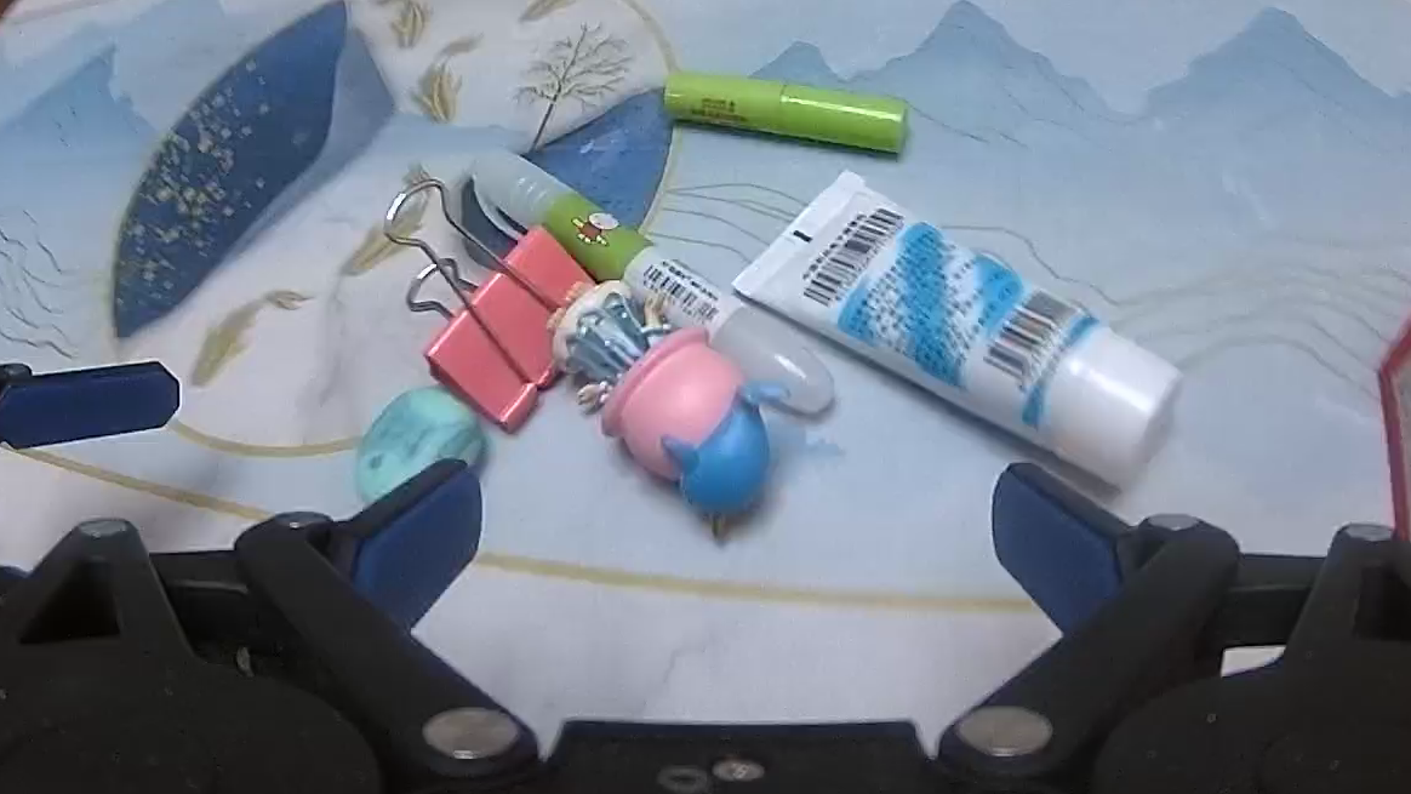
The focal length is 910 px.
Operator: With the photo rotated by one half turn, is the pink binder clip to the right or left of the white tube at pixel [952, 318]?
Robot: right
Operator: If this photo were mirrored left to right, would the pink binder clip end up on the left half?
Robot: no
Operator: To get rid of the white tube with a single half-width crop, which side should I cut away, right or left?
Robot: right
